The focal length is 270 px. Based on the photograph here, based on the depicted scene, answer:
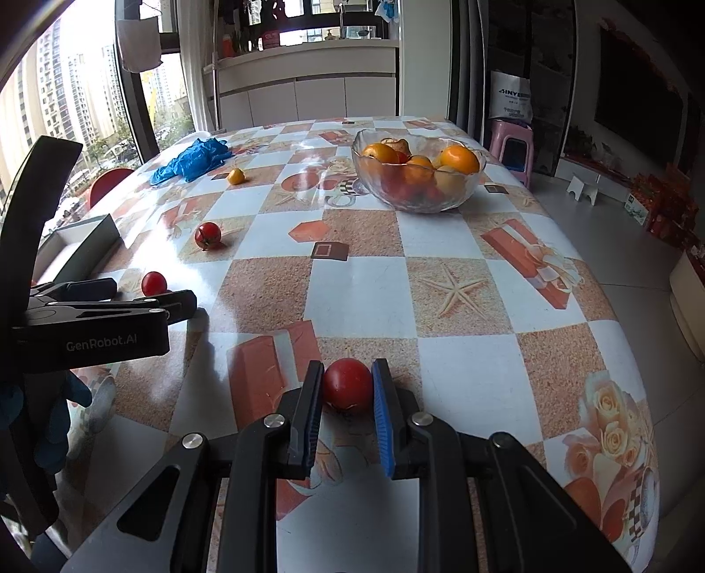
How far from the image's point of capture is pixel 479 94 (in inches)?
39.42

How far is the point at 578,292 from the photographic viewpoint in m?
0.148

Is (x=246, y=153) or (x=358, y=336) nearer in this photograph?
(x=358, y=336)

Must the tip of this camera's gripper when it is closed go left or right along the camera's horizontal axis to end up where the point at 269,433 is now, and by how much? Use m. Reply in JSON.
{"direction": "left", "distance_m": 0.023}

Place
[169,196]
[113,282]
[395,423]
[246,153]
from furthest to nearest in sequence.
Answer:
[246,153] > [169,196] > [113,282] > [395,423]

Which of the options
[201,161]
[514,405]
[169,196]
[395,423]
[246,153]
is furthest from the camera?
[246,153]

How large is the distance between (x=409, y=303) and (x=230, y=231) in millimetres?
166

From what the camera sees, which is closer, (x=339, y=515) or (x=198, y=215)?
(x=339, y=515)

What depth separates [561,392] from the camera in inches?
4.22

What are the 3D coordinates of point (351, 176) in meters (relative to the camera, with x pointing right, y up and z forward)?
(0.007, 0.141, 0.282)

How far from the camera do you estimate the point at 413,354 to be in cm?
13.5

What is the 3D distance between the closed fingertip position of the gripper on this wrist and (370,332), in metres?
0.028

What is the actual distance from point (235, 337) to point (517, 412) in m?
0.157

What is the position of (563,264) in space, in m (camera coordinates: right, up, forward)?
(0.177, 0.030, 0.167)

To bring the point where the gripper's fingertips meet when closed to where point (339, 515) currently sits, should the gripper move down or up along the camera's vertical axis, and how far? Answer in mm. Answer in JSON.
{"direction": "down", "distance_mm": 51}

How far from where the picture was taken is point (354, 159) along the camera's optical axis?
215mm

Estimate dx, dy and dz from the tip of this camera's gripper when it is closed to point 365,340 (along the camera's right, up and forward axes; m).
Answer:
(0.010, 0.016, 0.013)

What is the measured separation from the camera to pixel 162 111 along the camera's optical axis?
1024mm

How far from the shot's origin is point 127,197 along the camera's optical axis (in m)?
0.344

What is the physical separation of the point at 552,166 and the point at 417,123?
196.0 cm

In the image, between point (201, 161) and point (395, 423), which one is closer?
point (395, 423)

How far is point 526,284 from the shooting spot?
160 millimetres

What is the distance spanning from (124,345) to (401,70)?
1.592m

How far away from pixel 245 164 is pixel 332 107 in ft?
4.267

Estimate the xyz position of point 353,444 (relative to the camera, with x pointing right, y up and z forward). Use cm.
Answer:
(0.3, -6.2, 10.7)

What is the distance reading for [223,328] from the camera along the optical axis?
150 mm

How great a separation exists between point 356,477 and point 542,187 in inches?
88.12
